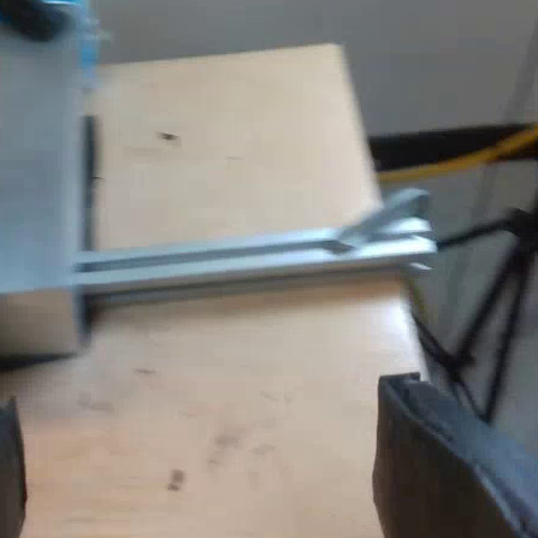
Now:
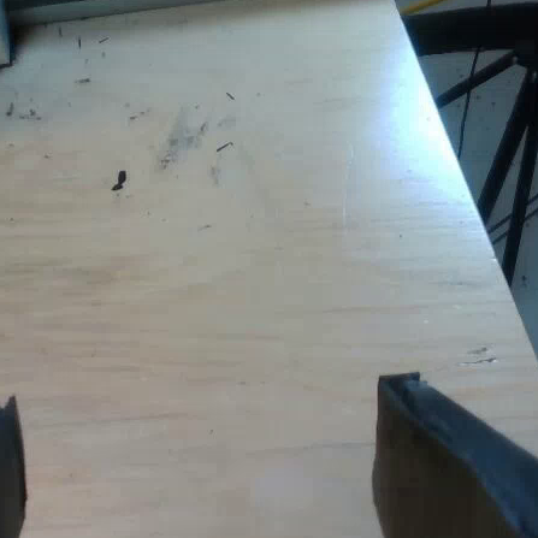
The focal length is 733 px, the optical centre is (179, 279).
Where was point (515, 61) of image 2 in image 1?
[508, 229]
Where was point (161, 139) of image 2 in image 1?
[213, 439]
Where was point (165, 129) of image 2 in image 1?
[216, 429]
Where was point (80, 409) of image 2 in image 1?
out of view
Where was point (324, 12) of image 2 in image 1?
[346, 312]
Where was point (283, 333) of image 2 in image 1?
out of view
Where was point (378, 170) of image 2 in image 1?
hidden
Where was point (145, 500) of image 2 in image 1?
out of view
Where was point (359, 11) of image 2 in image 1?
[376, 313]
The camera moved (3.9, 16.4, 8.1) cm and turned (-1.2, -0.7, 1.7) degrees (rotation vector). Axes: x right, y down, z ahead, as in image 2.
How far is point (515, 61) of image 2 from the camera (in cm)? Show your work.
Same point in image 1: (508, 229)
Lens distortion: small
With the camera's turn undone = (508, 229) rotated by (1.2, 0.7, -1.7) degrees = (518, 203)
Shift in y = 203 - 61 = 142 px
Pixels from centre = 203 - 279 = -76 px
Depth = (focal length * move down - pixels from centre * move ahead) / shift = (733 * 16.4 - (-76) * 8.1) / 142 = (12021.2 - (-615.6)) / 142 = 12636.8 / 142 = 89.0 cm
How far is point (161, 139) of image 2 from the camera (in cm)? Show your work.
Same point in image 1: (213, 439)
Lens distortion: small
With the camera's turn undone = (213, 439) rotated by (1.2, 0.7, -1.7) degrees = (226, 422)
Shift in y = 422 - 139 = 283 px
Pixels from centre = 422 - 279 = 143 px
Depth = (focal length * move down - pixels from centre * move ahead) / shift = (733 * 16.4 - 143 * 8.1) / 283 = (12021.2 - 1158.3) / 283 = 10862.9 / 283 = 38.4 cm
